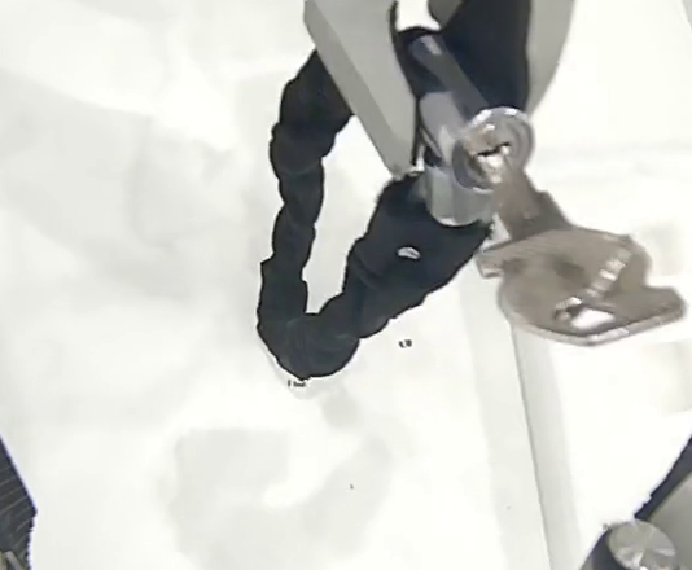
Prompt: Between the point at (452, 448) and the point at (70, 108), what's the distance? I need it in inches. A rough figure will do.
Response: Around 14 inches, point to point.

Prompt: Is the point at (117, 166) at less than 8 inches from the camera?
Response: No

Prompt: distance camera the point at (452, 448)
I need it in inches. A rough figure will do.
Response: It's 17 inches away.

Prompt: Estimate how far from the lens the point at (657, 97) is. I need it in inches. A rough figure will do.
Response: The point at (657, 97) sits about 21 inches away.

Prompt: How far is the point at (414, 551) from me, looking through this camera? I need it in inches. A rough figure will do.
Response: 16 inches or so.

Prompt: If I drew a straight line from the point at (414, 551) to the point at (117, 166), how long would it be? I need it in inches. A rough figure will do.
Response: Straight line: 13 inches.

